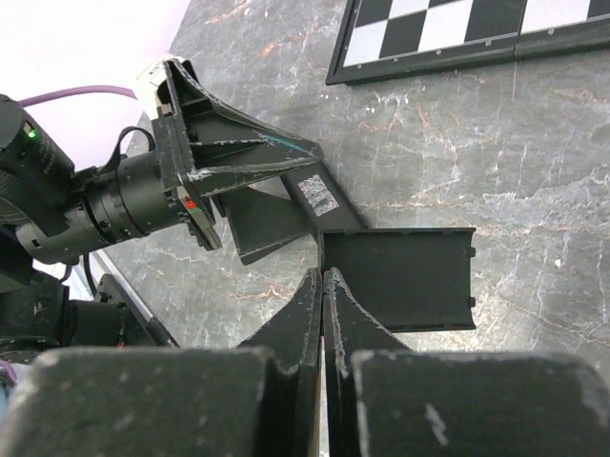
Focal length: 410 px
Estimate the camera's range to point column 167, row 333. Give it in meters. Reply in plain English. The camera sees point column 167, row 333 at a depth of 0.459 meters.
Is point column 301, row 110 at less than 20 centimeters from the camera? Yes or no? no
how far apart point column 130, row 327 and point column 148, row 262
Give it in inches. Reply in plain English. The estimated distance from point column 148, row 262 to point column 130, row 327 is 3.3 inches.
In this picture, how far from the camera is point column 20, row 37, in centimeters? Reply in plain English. From where the picture was taken, point column 20, row 37 is about 60.5 centimeters away.
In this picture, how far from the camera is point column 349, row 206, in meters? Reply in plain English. Measured from the camera, point column 349, row 206 is 0.320 meters away.
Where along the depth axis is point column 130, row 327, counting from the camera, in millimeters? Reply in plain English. The z-distance from the camera to point column 130, row 327 is 493 millimeters.
